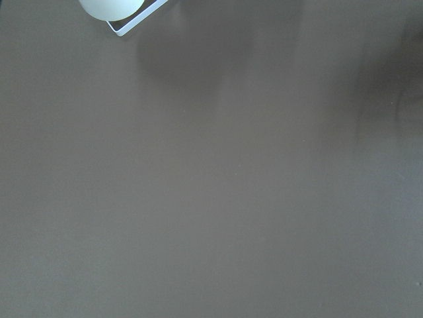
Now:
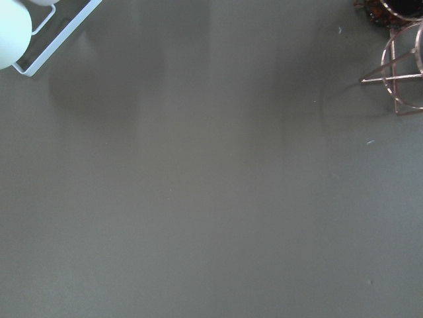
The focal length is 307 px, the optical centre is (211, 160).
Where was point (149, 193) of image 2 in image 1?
[218, 166]
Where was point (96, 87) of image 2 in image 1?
[182, 56]
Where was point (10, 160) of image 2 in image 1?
[86, 114]
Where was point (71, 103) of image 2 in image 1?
[156, 68]
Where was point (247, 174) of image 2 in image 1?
[316, 163]
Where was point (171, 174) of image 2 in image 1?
[242, 151]
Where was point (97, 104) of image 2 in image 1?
[181, 73]
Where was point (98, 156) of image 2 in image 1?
[174, 123]
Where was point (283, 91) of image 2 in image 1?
[363, 88]
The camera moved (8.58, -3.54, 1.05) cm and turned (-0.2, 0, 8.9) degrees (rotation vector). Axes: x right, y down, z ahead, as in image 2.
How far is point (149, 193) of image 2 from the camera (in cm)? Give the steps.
Match in image 1: (218, 166)
Lens distortion: small
Corrected for the turn = (218, 166) rotated by (0.2, 0, -8.9) degrees = (219, 164)
Shift in x = 219 - 149 = 70 px
Pixels from centre = 219 - 211 = 8 px
Depth = (focal length * move right - pixels from centre * move ahead) / shift = (307 * 8.58 - 8 * 1.05) / 70 = (2634.06 - 8.4) / 70 = 2625.66 / 70 = 37.5 cm
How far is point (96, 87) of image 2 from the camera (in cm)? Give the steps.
Match in image 1: (182, 56)
Lens distortion: small
Corrected for the turn = (182, 56) rotated by (0.2, 0, -8.9) degrees = (166, 61)
Shift in x = 166 - 96 = 70 px
Pixels from centre = 166 - 211 = -45 px
Depth = (focal length * move right - pixels from centre * move ahead) / shift = (307 * 8.58 - (-45) * 1.05) / 70 = (2634.06 - (-47.25)) / 70 = 2681.31 / 70 = 38.3 cm
